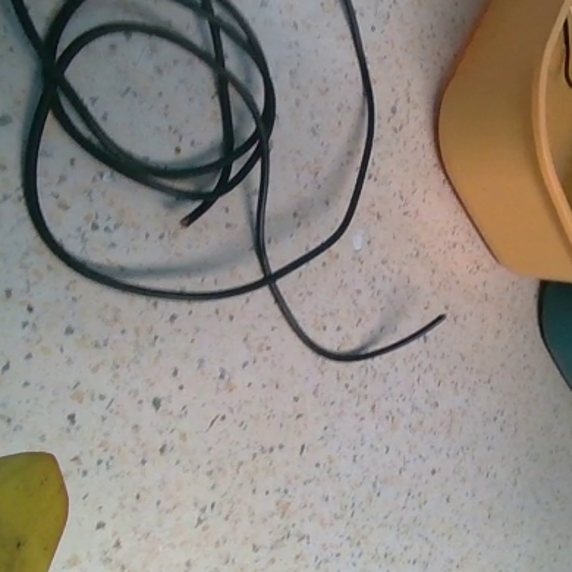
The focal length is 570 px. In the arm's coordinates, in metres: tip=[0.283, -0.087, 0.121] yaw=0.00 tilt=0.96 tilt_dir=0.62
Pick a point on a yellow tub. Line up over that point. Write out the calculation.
Yellow tub: at (525, 150)
Spot straight below the gripper: (62, 400)
Error right in the picture ≈ 0.182 m
Error up in the picture ≈ 0.097 m
Picture right, in the arm's axes = (cos(yaw), sin(yaw)) = (cos(0.00), sin(0.00)) = (1.000, 0.000)
Picture up, in the arm's axes = (-sin(yaw), cos(yaw)) = (0.000, 1.000)
Move = error right * picture right + error up * picture up = 0.182 * (1.000, 0.000) + 0.097 * (0.000, 1.000) = (0.182, 0.097) m
Target = tip + move = (0.283, -0.087) + (0.182, 0.097) = (0.465, 0.010) m
Length of the move = sqrt(0.182^2 + 0.097^2) = 0.206 m
Lined up to begin with (within 0.02 m)? 0.206 >= 0.02, so no
